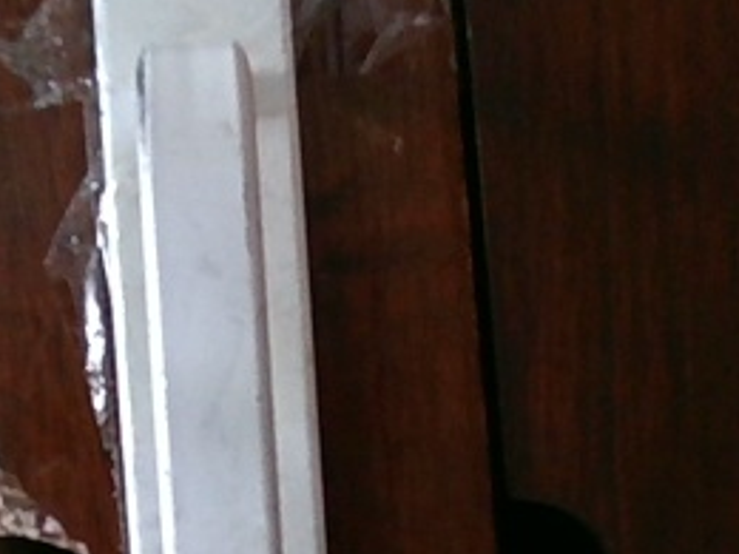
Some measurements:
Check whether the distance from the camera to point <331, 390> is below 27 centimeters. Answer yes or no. yes
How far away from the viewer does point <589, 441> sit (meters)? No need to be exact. I'd estimate 0.18 meters.
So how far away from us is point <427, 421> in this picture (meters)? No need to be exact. Looks like 0.18 meters.
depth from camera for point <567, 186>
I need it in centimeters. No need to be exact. Somewhere near 19 centimeters.
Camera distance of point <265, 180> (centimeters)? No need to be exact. Estimated at 16 centimeters.
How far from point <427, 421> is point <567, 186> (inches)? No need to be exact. Roughly 2 inches.
